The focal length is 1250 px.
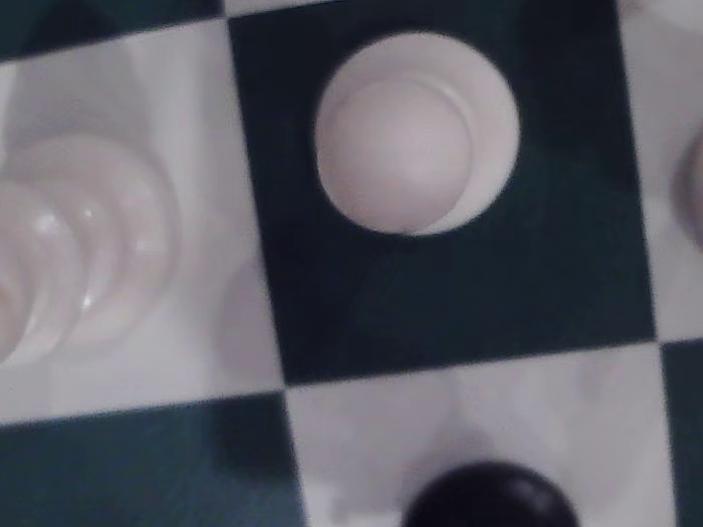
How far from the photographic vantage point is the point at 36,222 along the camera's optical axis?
9.4 cm

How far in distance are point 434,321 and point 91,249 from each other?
3.3 cm

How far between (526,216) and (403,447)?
0.082 ft

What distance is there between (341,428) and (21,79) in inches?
1.84

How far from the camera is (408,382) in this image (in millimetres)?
117

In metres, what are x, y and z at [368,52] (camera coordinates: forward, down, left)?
(0.103, -0.018, -0.001)

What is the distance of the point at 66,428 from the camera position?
122 millimetres

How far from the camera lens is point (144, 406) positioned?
0.121m

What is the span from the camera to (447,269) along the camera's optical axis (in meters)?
0.115

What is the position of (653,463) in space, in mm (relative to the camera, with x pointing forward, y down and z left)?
(116, 19, -29)

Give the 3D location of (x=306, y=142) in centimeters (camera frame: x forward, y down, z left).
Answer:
(11.4, -1.1, 0.4)

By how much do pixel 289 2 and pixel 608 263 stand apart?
3.8cm

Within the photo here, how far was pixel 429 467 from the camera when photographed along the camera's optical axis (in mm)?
118

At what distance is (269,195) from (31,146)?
2.3 cm

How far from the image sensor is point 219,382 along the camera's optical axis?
119 mm

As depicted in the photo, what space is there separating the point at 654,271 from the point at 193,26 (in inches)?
1.92

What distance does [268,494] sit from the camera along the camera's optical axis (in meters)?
0.121

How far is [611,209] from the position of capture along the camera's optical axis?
0.112m
